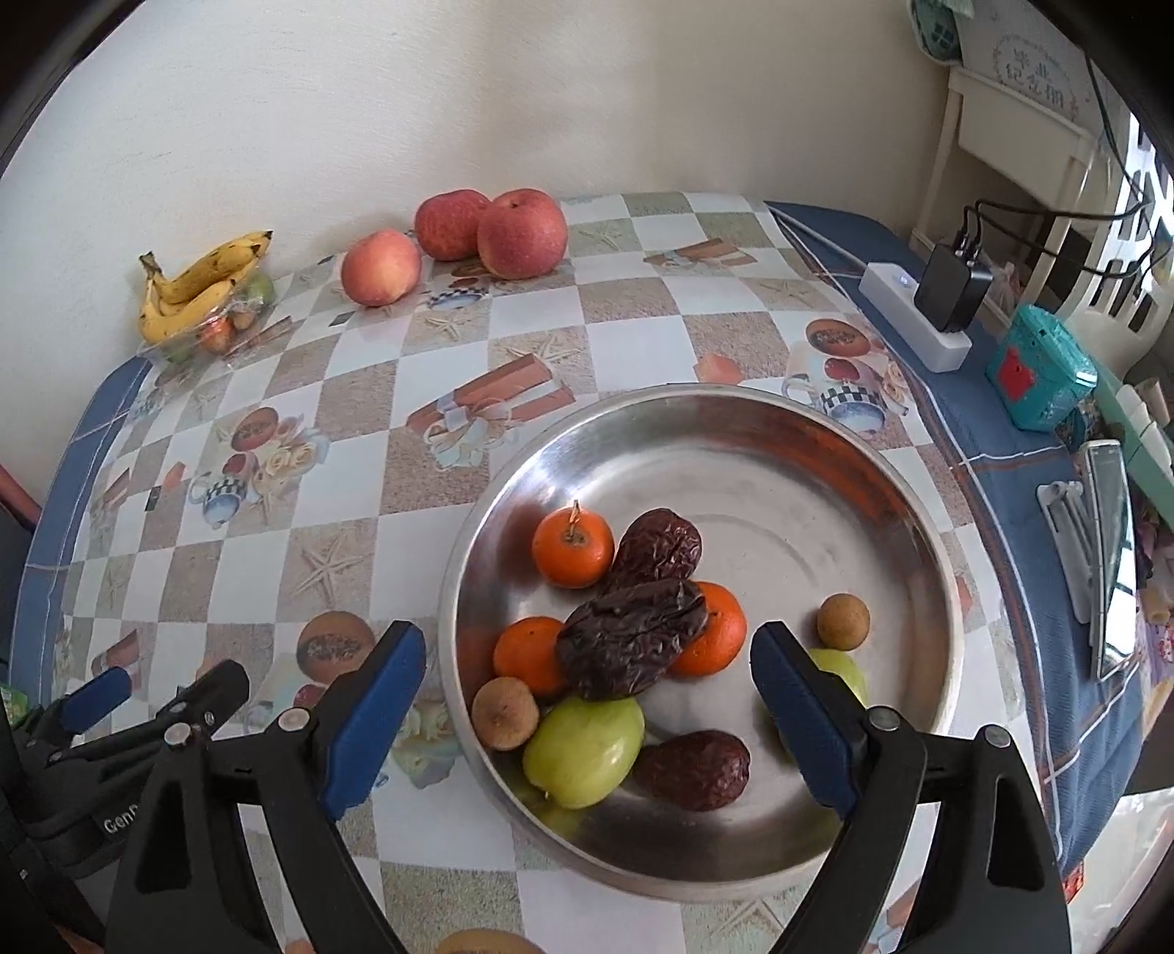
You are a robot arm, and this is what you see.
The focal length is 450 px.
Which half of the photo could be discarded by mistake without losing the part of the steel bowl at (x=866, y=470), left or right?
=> left
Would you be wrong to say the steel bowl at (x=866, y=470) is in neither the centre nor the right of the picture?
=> yes
